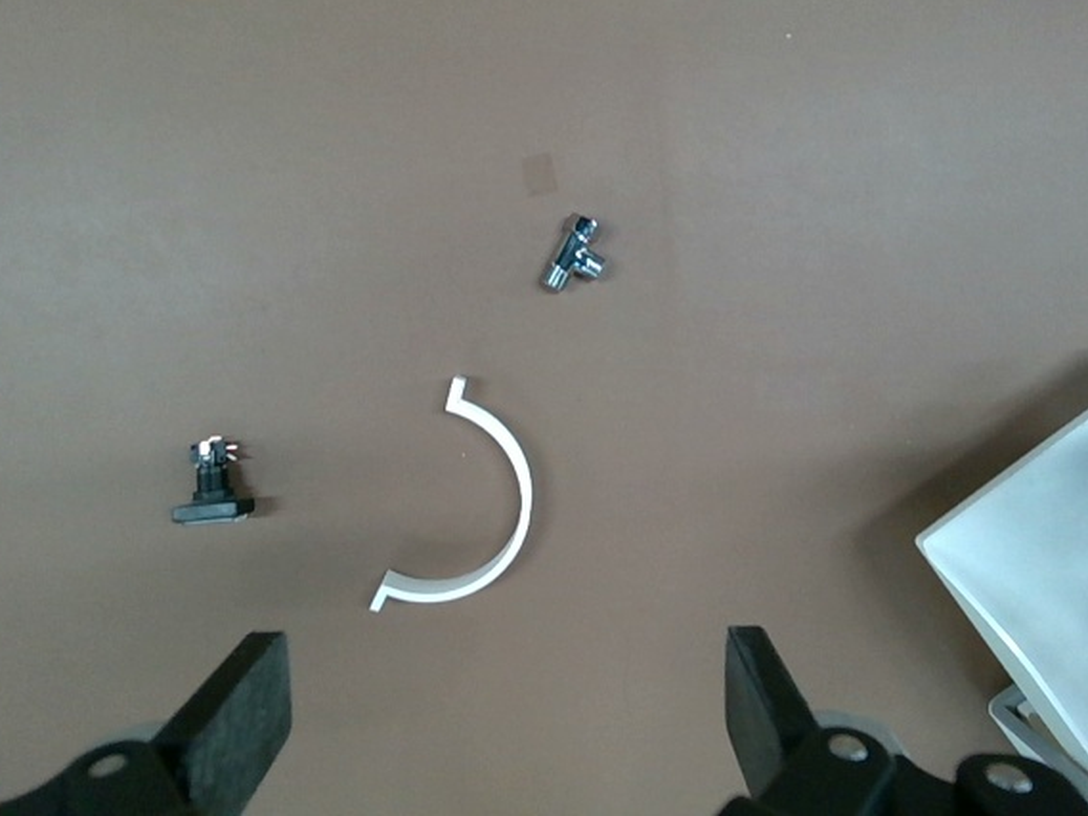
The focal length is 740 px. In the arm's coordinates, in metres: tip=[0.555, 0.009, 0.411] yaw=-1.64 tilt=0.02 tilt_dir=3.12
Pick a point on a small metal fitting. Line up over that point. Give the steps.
Small metal fitting: pixel (576, 257)
Going straight down, the gripper lands at: (545, 390)
Gap right in the image ≈ 0.025 m
Gap up in the image ≈ 0.102 m
Image right, in the arm's axes = (cos(yaw), sin(yaw)) = (cos(-1.64), sin(-1.64)) = (-0.069, -0.998)
Image up, in the arm's axes = (-sin(yaw), cos(yaw)) = (0.998, -0.069)
Move = gap right × image right + gap up × image up = 0.025 × (-0.069, -0.998) + 0.102 × (0.998, -0.069) = (0.100, -0.032) m
New position = tip + move = (0.555, 0.009) + (0.100, -0.032) = (0.655, -0.023) m
Length of the move = √(0.100² + (-0.032)²) = 0.105 m
Lined up before moving (within 0.02 m)? 0.105 ≥ 0.02, so no
